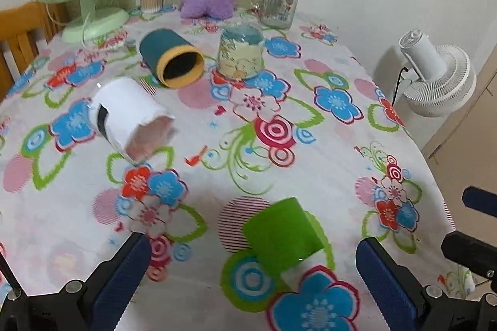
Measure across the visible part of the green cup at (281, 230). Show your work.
True size ≈ 4.5 cm
Edges: (266, 207), (300, 260)
Size in pixels = √((300 - 266)² + (260 - 207)²) = 63 px
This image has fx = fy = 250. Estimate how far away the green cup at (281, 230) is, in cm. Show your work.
Depth = focal length × true size / size in pixels = 250 × 4.5 / 63 = 17.9 cm
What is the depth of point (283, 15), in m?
0.458
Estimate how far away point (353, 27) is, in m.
0.640
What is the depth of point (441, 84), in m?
0.548
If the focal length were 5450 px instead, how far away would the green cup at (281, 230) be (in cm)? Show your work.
Depth = focal length × true size / size in pixels = 5450 × 4.5 / 63 = 389.3 cm
